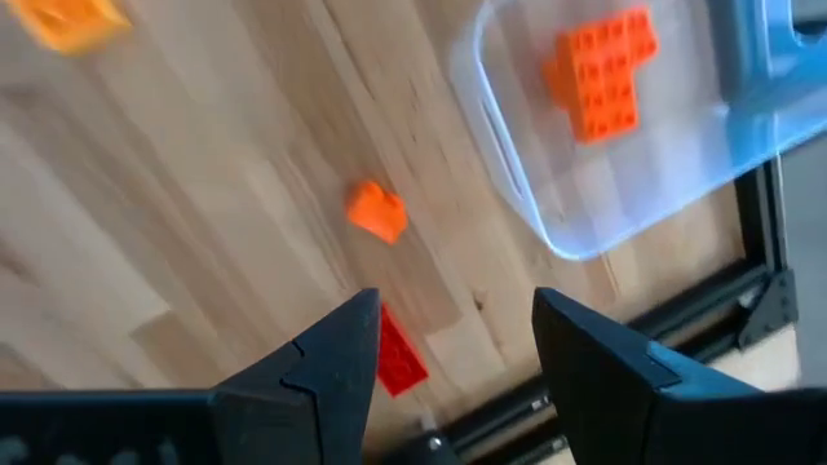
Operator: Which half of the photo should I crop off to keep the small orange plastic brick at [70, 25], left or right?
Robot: right
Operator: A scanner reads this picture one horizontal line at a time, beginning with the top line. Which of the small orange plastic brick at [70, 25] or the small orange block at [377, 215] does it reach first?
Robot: the small orange plastic brick
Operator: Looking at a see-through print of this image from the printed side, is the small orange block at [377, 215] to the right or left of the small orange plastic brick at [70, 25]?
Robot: right
